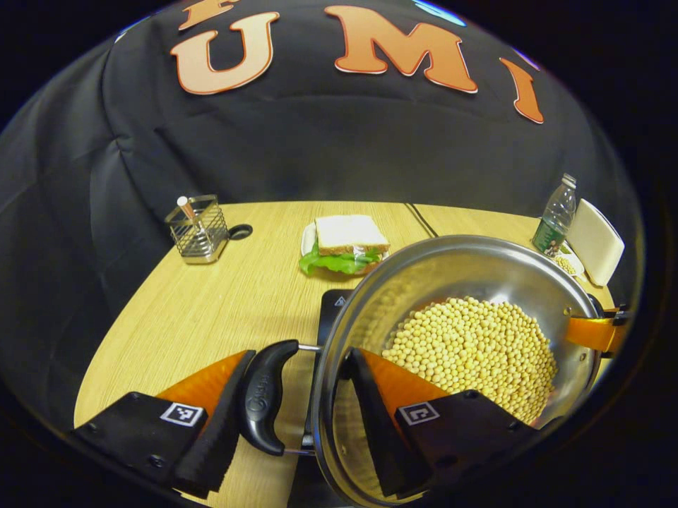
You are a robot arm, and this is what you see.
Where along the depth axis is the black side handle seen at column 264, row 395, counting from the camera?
90 mm, roughly.

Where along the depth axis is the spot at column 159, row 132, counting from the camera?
392 mm, roughly.

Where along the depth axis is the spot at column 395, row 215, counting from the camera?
564 mm, roughly.

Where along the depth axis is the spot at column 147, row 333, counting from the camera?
253 mm, roughly.

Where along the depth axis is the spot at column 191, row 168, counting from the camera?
511 mm, roughly.

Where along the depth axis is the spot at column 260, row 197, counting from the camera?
611 mm, roughly.

